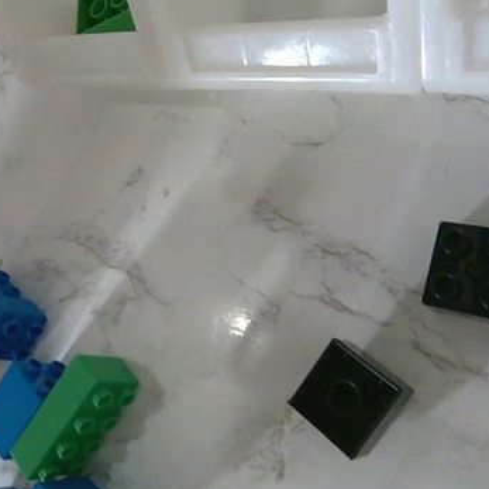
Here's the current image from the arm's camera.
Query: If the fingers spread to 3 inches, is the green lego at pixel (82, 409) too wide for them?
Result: No
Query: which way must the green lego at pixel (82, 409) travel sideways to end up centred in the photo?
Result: Right
